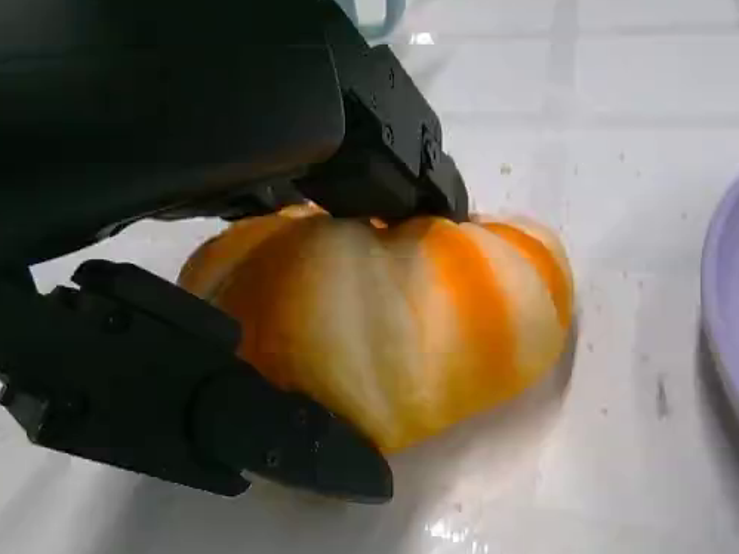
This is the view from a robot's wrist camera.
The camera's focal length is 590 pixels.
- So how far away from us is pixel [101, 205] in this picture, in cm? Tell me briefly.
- Along the camera's viewing axis, pixel [101, 205] is 6.4 centimeters out.
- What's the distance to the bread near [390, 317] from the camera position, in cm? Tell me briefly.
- The bread near [390, 317] appears at a camera distance of 12.8 centimeters.
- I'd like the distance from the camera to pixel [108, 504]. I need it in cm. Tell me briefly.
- From the lens, pixel [108, 504] is about 14.9 centimeters away.
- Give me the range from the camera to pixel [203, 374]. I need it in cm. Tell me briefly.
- The range from the camera to pixel [203, 374] is 9.4 centimeters.
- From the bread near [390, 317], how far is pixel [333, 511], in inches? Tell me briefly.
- A string stretched from the bread near [390, 317] to pixel [333, 511] would measure 2.0 inches.
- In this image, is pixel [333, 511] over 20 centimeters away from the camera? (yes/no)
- no
